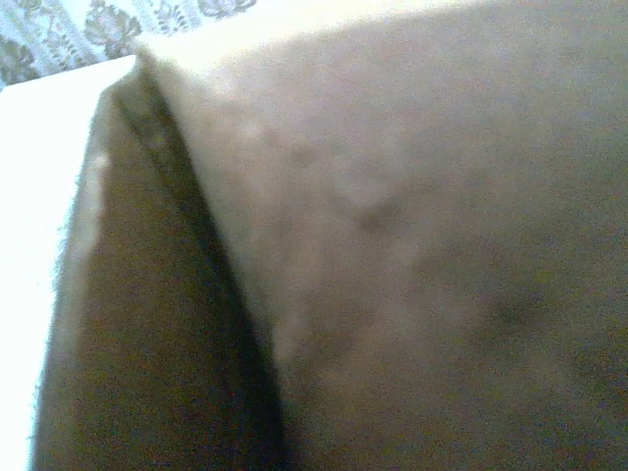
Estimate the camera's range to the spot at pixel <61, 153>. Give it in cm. 33.5
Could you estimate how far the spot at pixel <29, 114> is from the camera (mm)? 400
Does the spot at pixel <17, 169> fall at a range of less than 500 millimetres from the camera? Yep
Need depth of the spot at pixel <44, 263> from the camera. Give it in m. 0.248
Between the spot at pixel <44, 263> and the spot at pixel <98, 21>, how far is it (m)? 0.333
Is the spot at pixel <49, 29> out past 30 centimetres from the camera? Yep
